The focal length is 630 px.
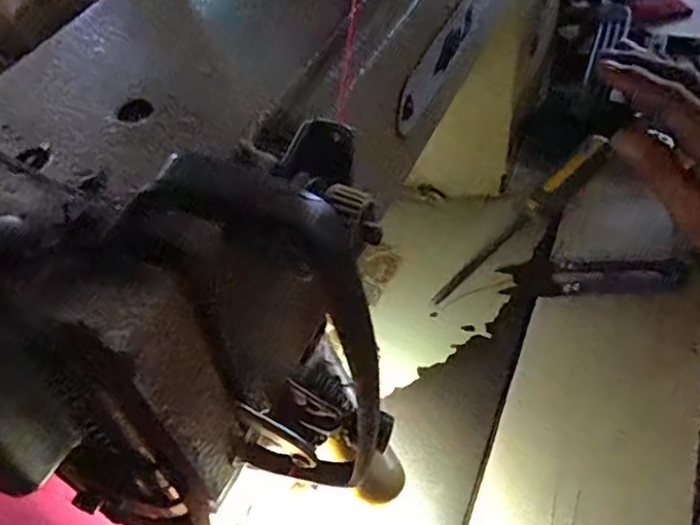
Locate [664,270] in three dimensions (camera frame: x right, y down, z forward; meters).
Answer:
(0.185, 0.005, 0.368)

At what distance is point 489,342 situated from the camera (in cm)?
35.0

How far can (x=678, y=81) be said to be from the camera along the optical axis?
353 millimetres

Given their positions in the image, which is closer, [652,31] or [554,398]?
[554,398]

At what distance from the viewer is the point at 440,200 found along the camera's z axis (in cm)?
41.8

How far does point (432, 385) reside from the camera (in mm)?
334

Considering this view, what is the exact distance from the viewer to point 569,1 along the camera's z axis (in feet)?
1.44

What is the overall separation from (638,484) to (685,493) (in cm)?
2.0

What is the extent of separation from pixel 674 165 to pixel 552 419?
0.16 metres

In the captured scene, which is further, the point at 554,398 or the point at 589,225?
the point at 589,225

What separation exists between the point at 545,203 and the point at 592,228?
0.03 m

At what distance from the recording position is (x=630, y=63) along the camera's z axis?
370mm

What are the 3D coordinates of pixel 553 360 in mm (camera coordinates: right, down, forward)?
(110, 53, 337)

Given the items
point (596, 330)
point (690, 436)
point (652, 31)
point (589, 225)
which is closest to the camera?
point (690, 436)

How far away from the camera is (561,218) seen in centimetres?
39.2

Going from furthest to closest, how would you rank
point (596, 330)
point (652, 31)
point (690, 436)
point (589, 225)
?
1. point (652, 31)
2. point (589, 225)
3. point (596, 330)
4. point (690, 436)

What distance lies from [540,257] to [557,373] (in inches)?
3.00

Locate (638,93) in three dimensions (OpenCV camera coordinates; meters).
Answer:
(0.169, -0.099, 0.366)

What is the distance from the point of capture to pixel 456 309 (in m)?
0.36

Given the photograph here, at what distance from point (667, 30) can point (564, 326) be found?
336 millimetres

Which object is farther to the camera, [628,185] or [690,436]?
[628,185]

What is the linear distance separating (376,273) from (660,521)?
19.5cm

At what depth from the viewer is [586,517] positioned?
283mm
